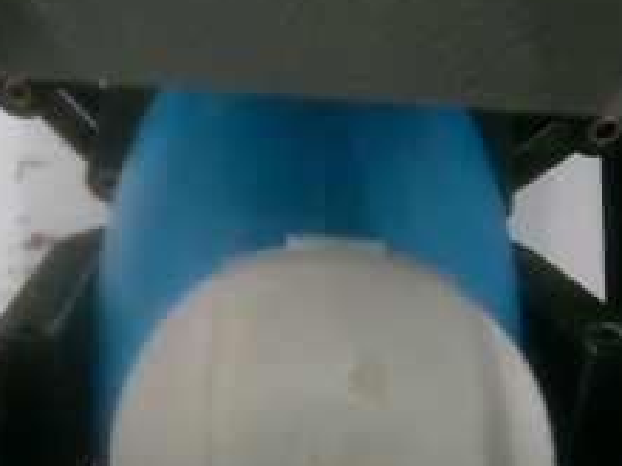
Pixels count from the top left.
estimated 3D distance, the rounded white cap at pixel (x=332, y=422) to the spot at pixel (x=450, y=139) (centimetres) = 4.0
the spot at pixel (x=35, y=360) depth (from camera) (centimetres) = 6.8
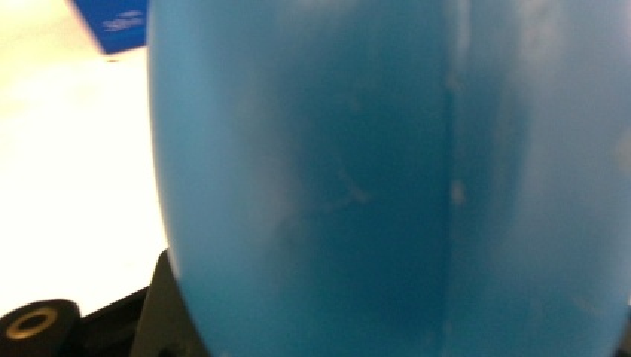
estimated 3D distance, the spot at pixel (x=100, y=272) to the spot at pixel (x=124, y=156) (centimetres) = 10.1
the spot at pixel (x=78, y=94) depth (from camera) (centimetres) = 31.8
